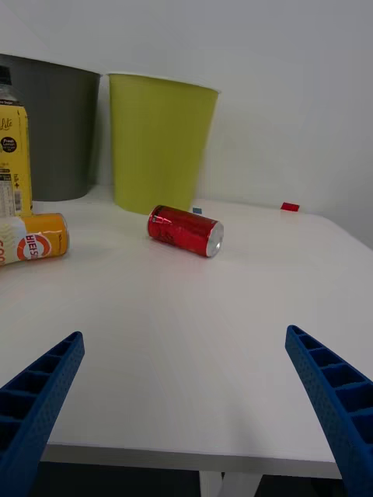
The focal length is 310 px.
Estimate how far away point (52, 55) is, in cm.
57.9
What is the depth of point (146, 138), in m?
0.508
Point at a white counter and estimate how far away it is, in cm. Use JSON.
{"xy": [193, 349], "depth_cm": 26.7}
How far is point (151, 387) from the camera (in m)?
0.225
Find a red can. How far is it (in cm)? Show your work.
Pixel: (185, 231)
Edges: (148, 217), (221, 242)
Size in pixels = sqrt((221 - 148)**2 + (242 - 217)**2) = 77 px
Real size ~ 11.3 cm
Distance = focal length * real size / size in pixels = 310 * 11.3 / 77 = 45.5 cm
